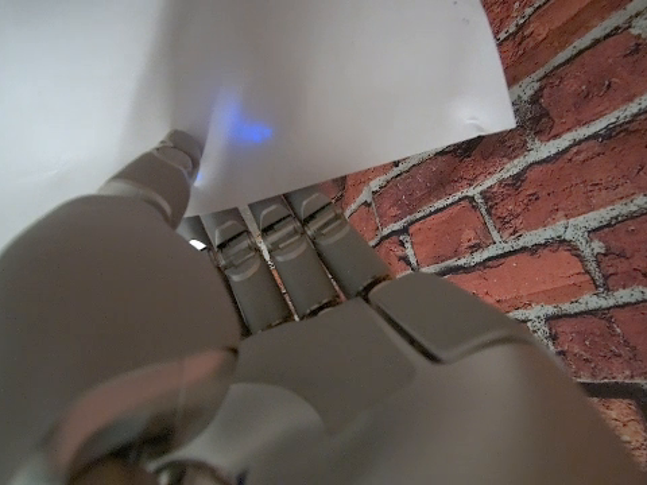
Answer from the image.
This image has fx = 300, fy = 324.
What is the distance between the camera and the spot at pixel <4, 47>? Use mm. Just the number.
116
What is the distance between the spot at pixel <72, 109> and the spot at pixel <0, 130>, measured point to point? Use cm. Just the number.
3.5
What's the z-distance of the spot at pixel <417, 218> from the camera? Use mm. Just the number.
432
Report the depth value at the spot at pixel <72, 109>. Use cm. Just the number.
12.6
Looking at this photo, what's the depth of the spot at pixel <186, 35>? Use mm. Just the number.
130
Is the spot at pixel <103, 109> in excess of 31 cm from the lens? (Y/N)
N
